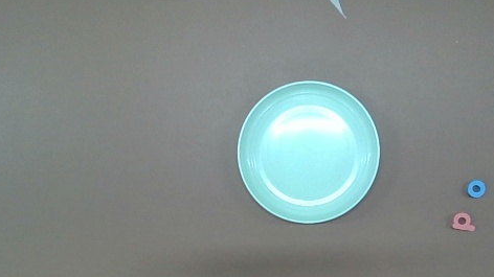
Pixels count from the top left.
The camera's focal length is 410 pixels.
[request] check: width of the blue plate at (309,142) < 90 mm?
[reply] no
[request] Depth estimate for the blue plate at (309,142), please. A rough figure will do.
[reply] 579 mm
